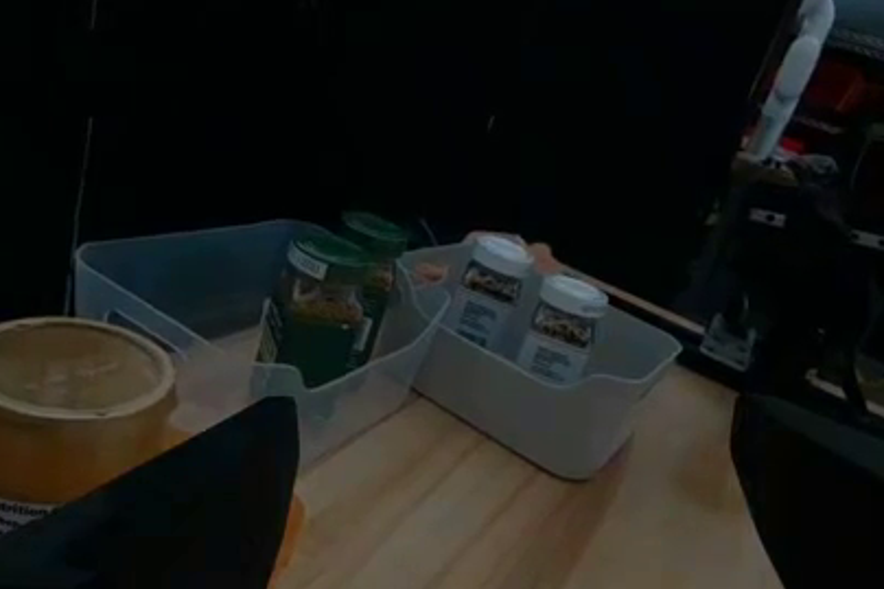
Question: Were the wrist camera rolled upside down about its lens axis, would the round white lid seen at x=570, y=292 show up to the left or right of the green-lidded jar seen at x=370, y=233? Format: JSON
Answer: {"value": "left"}

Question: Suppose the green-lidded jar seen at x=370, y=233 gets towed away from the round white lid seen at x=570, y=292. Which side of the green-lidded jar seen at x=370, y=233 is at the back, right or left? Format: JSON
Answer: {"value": "right"}

